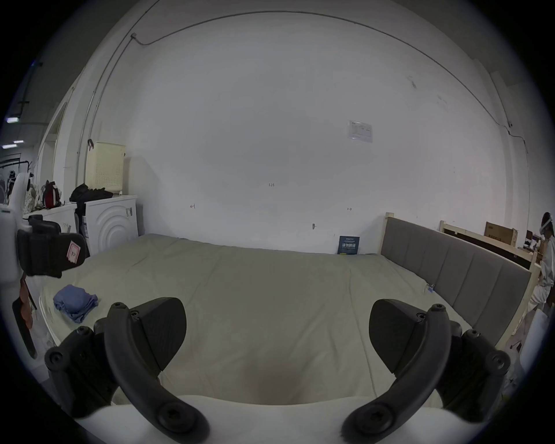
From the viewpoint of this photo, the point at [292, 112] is 1080 mm away.
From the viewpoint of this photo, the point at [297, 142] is 1123 mm away.
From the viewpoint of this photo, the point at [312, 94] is 1040 mm away.
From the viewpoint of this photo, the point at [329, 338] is 406 mm away.
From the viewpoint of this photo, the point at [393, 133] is 1060 mm away.
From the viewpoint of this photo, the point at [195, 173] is 1187 mm away.
